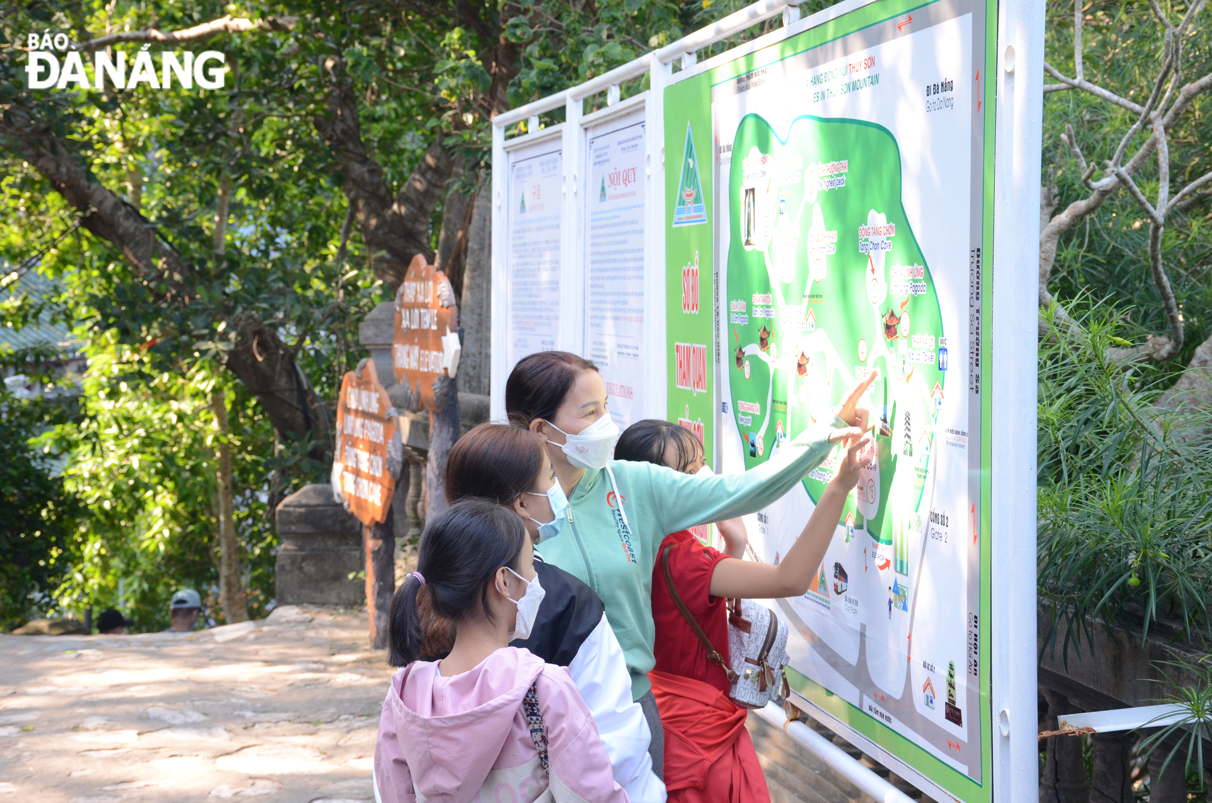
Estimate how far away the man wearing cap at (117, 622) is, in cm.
1023.4
